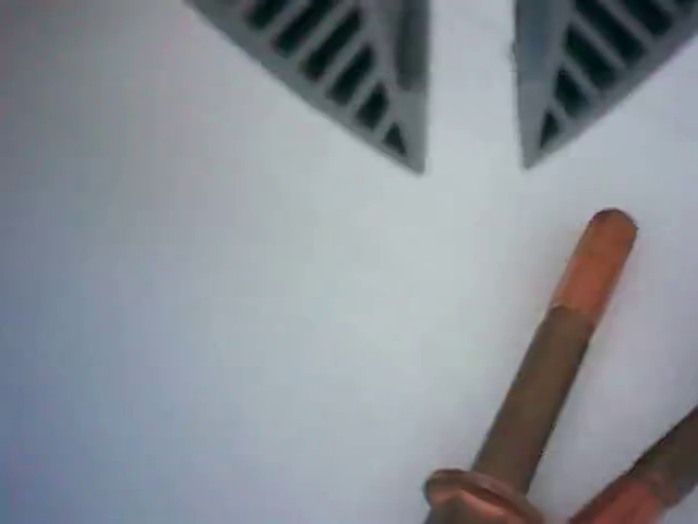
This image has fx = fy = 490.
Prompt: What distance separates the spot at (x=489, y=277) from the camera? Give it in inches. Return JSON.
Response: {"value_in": 8.1}

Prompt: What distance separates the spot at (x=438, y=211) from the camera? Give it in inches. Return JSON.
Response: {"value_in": 7.9}

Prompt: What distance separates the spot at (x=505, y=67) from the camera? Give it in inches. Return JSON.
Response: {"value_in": 7.0}

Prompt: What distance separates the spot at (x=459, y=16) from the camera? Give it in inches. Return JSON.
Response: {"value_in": 6.9}

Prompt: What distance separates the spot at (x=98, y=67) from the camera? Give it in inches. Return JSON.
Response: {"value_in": 7.9}

